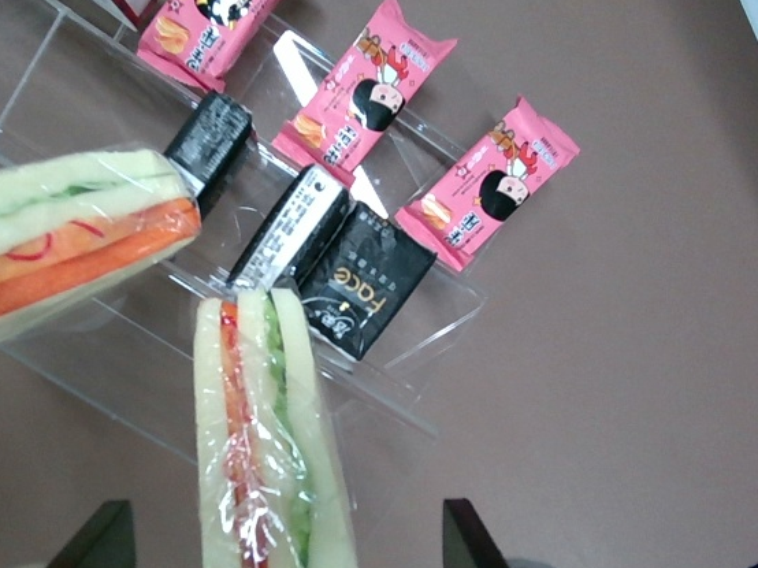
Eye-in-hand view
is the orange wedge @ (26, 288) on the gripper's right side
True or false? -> False.
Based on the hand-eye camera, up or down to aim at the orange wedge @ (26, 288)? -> up
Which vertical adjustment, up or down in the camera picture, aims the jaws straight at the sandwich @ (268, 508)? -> down
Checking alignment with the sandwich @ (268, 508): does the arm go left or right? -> left
